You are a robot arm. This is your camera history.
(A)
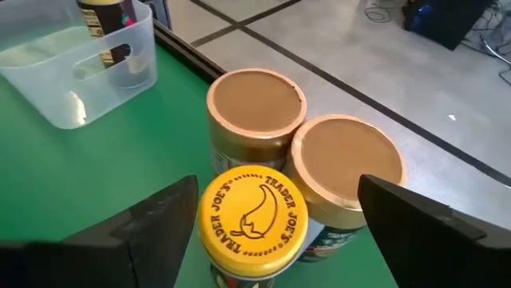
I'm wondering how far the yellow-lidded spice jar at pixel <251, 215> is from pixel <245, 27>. 82in
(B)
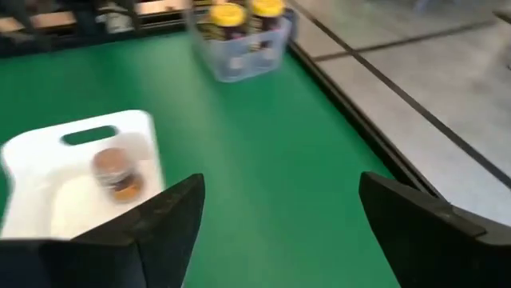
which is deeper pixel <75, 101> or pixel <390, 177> pixel <75, 101>
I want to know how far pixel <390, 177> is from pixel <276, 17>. 11in
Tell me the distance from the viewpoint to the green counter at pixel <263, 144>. 14in
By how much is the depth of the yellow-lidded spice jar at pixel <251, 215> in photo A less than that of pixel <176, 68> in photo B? 15in
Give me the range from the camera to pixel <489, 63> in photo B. 81in
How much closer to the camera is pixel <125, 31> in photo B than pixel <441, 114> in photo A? 42in
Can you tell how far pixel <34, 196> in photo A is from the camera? 9in
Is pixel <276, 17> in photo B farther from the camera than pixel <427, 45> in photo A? no
